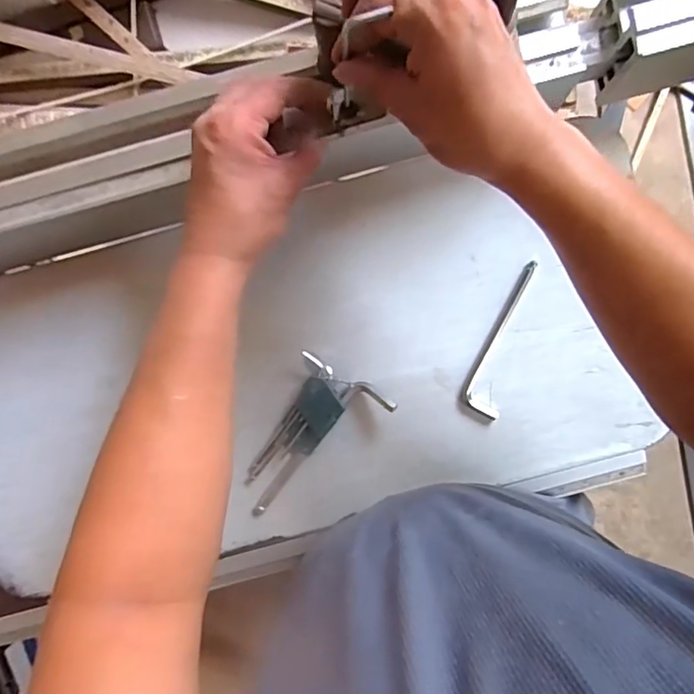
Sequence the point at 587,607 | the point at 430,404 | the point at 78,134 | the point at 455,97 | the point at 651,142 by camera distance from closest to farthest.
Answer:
the point at 587,607 → the point at 455,97 → the point at 78,134 → the point at 430,404 → the point at 651,142

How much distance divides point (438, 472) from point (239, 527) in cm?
21.5

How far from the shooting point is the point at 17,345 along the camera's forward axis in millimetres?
576

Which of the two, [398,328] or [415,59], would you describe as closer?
[415,59]

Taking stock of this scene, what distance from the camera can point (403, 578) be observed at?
318 mm

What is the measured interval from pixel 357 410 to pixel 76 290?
1.002ft

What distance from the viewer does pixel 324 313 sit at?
1.739ft

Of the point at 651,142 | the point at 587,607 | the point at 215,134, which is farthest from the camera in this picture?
the point at 651,142

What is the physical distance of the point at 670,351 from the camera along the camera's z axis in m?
0.321

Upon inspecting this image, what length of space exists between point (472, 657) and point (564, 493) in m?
0.327

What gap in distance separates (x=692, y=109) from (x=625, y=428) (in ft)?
4.680

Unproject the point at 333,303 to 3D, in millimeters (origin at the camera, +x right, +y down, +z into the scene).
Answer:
(-10, -41, 531)

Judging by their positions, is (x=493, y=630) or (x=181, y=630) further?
(x=181, y=630)

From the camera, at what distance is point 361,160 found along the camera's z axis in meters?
0.515

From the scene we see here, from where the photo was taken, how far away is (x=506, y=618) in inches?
10.18

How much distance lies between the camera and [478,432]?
52.3cm

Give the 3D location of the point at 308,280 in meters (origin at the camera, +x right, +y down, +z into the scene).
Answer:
(-0.034, -0.062, 0.525)

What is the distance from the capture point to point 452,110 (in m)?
0.303

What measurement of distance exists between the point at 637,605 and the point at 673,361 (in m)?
0.167

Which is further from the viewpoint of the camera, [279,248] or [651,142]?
[651,142]

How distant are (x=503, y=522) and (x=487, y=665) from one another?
11.9cm

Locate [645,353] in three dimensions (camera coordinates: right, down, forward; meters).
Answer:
(0.205, 0.004, 0.335)

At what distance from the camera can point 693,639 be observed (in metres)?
0.202
